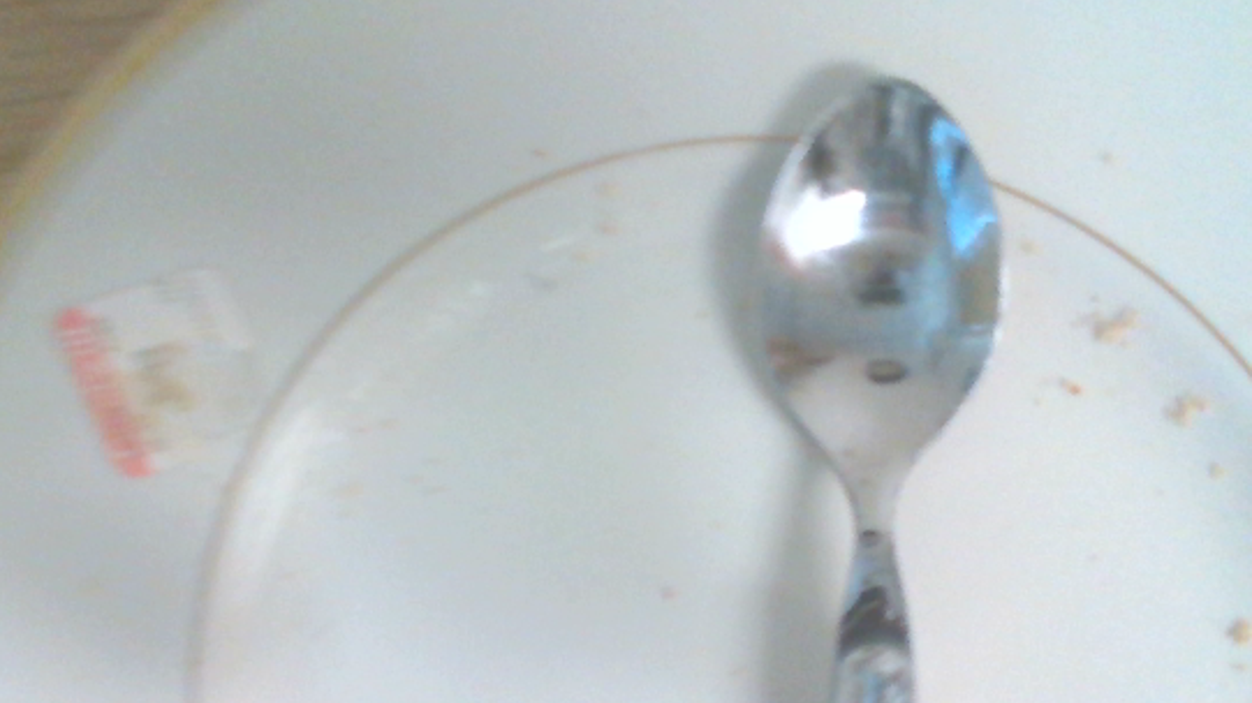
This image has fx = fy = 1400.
distance from the spoon near (878, 375) to the small sticker near (163, 375) is roughly 0.110 metres
For the small sticker near (163, 375), the width is 0.027 metres.
